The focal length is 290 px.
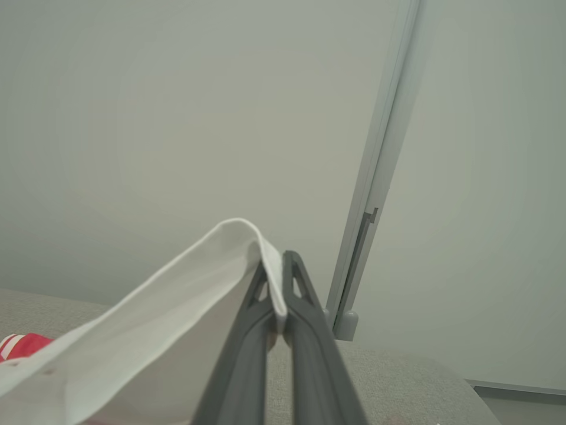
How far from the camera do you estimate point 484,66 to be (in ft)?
1.637

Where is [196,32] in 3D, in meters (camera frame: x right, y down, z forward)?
(-0.149, -0.311, 0.490)

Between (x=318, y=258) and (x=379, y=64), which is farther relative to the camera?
(x=318, y=258)

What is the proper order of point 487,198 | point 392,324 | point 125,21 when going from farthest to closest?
point 392,324 → point 487,198 → point 125,21

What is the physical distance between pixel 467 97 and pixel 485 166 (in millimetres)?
135

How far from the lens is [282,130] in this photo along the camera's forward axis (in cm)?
54.6

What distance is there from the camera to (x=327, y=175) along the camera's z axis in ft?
1.881

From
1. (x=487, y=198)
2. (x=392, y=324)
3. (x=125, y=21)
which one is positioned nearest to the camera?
(x=125, y=21)

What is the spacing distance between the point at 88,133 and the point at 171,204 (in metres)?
0.204

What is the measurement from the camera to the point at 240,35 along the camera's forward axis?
49.4cm

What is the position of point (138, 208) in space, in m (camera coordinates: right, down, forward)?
(-0.301, -0.009, 0.595)

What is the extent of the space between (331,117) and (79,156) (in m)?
0.495

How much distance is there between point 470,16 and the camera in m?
0.476

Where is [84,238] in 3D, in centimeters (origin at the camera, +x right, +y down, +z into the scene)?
(-43.5, 5.6, 61.7)

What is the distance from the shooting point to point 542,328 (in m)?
0.676

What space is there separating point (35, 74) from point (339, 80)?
0.556 m

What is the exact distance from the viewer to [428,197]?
577 millimetres

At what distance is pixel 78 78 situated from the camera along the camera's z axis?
20.00 inches

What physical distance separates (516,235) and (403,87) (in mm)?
383

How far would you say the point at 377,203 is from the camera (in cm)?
58.7

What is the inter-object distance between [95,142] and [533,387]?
3.932 feet

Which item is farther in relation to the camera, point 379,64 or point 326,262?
point 326,262

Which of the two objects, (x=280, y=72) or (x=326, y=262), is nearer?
(x=280, y=72)
